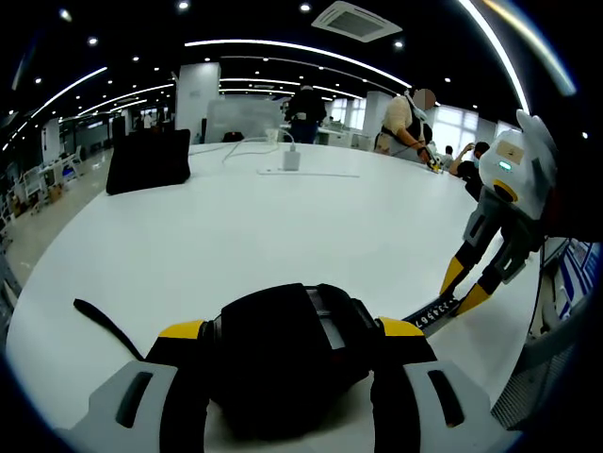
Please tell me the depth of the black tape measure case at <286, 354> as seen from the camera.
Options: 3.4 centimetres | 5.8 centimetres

5.8 centimetres

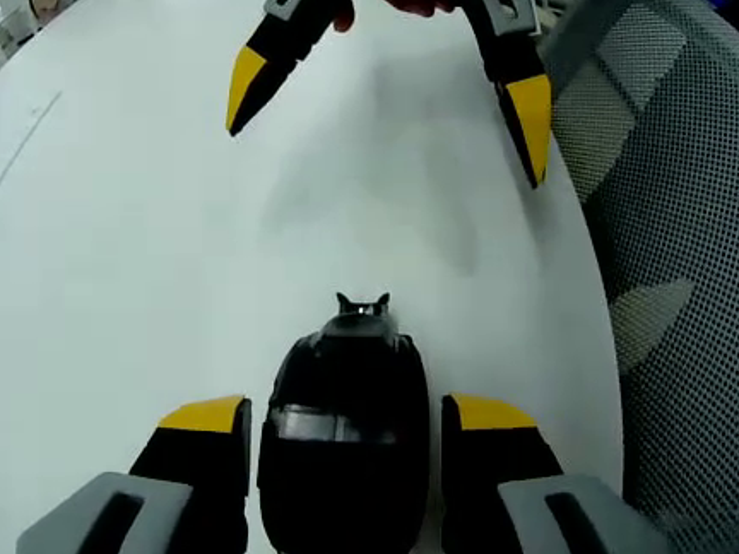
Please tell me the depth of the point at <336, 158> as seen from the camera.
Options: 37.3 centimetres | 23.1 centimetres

23.1 centimetres

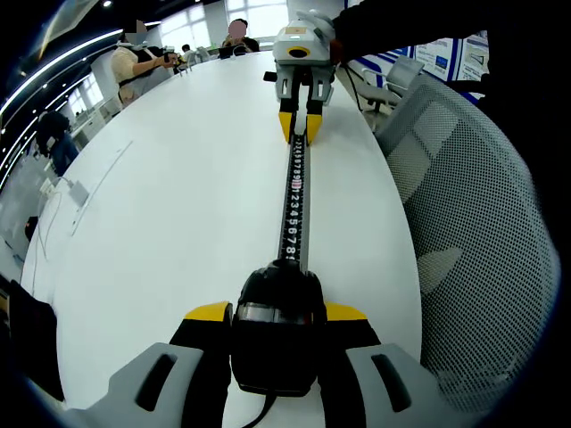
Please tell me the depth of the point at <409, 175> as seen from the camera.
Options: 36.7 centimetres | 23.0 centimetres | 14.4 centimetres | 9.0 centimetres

23.0 centimetres

